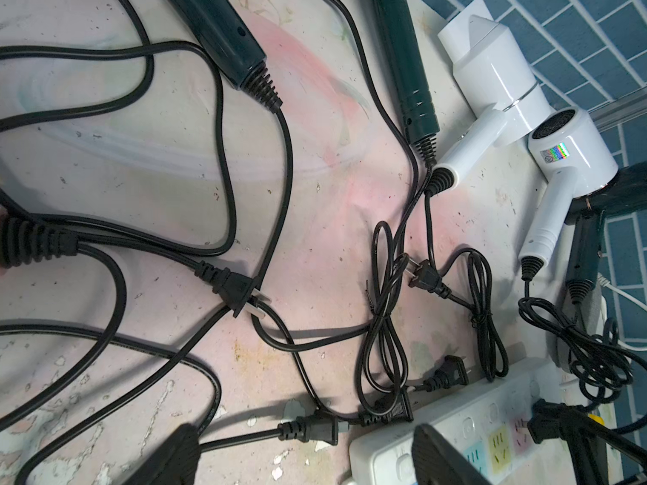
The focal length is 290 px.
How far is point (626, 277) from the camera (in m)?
0.52
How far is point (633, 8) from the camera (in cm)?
37.8
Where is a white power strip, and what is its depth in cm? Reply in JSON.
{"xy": [476, 418], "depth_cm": 26.4}
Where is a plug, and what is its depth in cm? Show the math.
Position in the image: (232, 285)
Opposite edges: (214, 266), (263, 318)
Span in pixels = √((263 - 214)² + (318 - 266)²) = 71 px
Real span ≈ 4.5 cm
Depth = focal length · real span / span in pixels = 290 · 4.5 / 71 = 18.4 cm
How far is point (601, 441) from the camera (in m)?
0.24
